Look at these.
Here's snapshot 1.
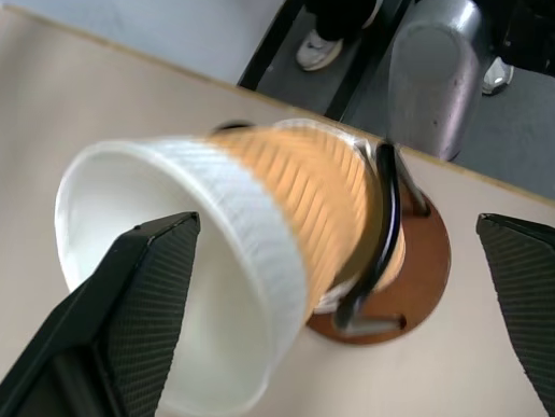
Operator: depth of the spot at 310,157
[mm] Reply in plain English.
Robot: Judging by eye, the spot at 310,157 is 145 millimetres from the camera.
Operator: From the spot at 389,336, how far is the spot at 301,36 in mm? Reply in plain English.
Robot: As the crow flies, the spot at 389,336 to the spot at 301,36 is 1062 millimetres.
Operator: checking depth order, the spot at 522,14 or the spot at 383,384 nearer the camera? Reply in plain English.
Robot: Weighing the spot at 522,14 against the spot at 383,384 for camera distance, the nearer is the spot at 383,384.
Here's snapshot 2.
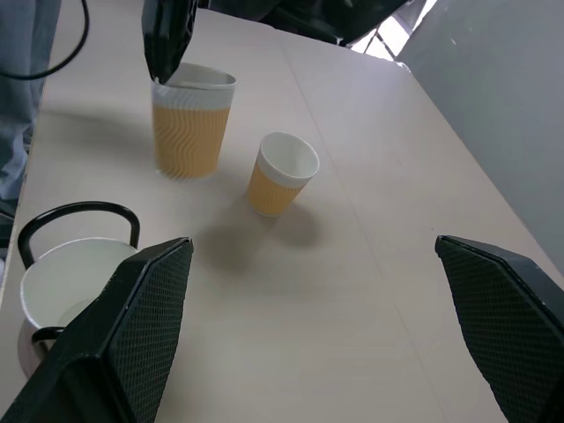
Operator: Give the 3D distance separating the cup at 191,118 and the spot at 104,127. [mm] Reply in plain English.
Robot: The distance of the cup at 191,118 from the spot at 104,127 is about 206 millimetres.
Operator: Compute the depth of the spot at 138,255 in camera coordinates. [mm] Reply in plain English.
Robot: Seen from the camera, the spot at 138,255 lies at a depth of 81 millimetres.
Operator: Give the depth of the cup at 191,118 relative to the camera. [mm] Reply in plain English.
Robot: From the viewpoint of this photo, the cup at 191,118 is 271 millimetres away.
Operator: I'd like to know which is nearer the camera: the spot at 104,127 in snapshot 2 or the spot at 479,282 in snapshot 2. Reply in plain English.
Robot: In the depth comparison of the spot at 104,127 in snapshot 2 and the spot at 479,282 in snapshot 2, the closer one is the spot at 479,282 in snapshot 2.
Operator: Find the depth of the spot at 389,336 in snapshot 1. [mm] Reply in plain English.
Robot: The spot at 389,336 in snapshot 1 appears at a camera distance of 233 millimetres.
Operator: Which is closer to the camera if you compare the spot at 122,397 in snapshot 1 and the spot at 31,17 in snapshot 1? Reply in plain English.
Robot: Between the spot at 122,397 in snapshot 1 and the spot at 31,17 in snapshot 1, the lens is nearest to the spot at 122,397 in snapshot 1.
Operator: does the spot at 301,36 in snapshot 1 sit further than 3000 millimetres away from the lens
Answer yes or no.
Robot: no
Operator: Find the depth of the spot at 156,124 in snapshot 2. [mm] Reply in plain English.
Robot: The picture puts the spot at 156,124 in snapshot 2 at a depth of 279 millimetres.
